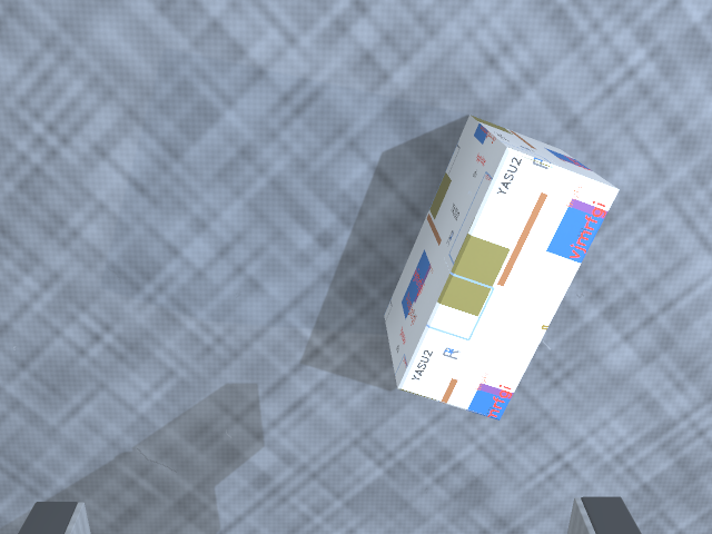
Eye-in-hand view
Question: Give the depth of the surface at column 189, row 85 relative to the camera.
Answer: 21.5 centimetres from the camera.

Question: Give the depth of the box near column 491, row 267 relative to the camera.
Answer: 18.6 centimetres from the camera.

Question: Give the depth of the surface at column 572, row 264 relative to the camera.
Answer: 18.7 centimetres from the camera.

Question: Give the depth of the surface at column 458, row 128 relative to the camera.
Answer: 22.3 centimetres from the camera.

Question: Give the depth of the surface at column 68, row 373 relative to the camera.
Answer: 24.8 centimetres from the camera.

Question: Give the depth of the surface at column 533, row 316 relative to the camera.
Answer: 19.2 centimetres from the camera.

